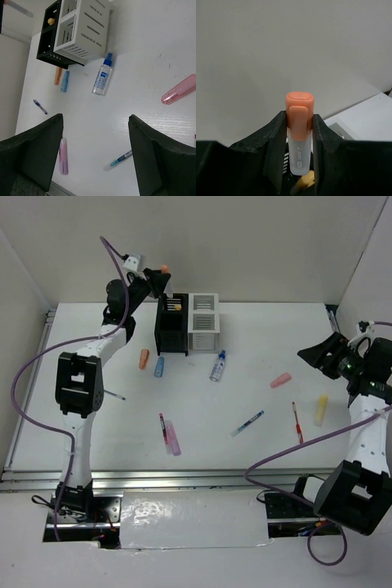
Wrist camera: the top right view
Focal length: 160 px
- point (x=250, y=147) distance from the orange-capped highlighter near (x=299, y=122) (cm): 7
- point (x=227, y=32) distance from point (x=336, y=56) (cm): 24
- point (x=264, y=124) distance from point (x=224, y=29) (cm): 22
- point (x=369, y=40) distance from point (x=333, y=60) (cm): 13
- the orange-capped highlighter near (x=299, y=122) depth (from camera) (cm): 14
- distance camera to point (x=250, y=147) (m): 0.07
